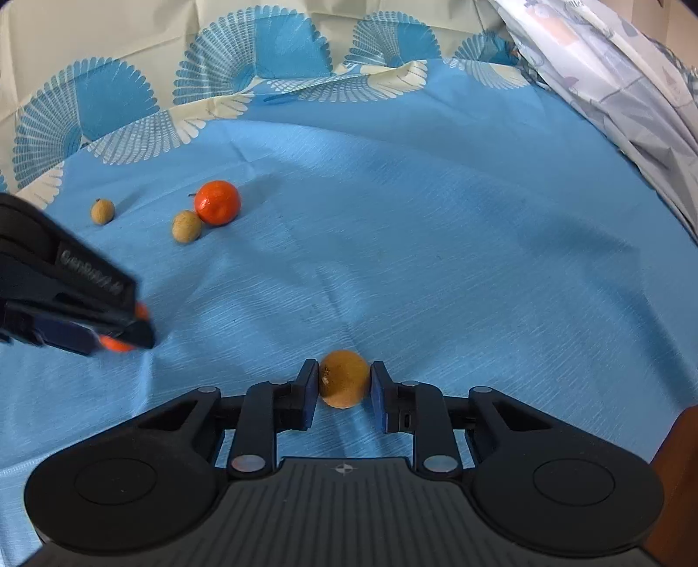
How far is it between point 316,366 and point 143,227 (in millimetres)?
223

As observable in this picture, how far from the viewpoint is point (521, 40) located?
0.514m

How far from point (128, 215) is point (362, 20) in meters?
0.510

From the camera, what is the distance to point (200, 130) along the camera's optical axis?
348mm

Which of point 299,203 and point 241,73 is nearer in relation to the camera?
point 299,203

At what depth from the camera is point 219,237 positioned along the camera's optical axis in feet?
0.763

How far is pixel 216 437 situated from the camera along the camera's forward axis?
79 mm

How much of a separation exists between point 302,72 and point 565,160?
41.2cm

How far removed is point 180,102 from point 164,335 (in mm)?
412

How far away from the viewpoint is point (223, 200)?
0.235 metres

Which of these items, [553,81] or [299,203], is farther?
[553,81]

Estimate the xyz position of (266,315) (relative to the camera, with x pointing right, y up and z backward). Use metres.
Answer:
(-0.045, -0.013, -0.184)

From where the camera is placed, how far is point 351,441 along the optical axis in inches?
5.53

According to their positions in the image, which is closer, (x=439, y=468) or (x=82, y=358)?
(x=439, y=468)

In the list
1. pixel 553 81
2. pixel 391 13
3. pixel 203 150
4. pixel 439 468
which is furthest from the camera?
pixel 553 81

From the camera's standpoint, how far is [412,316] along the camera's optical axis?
0.183 metres

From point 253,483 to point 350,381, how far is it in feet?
0.256

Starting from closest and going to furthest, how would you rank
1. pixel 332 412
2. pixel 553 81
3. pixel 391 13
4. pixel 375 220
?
pixel 332 412
pixel 375 220
pixel 391 13
pixel 553 81

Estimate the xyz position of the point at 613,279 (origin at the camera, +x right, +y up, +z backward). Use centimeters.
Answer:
(20.0, 1.0, -18.4)

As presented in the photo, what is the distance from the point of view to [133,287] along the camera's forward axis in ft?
0.338

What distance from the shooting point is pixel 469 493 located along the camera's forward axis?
49 mm

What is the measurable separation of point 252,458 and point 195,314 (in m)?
0.146

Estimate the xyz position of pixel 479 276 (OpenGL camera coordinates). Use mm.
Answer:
(87, 11, -200)
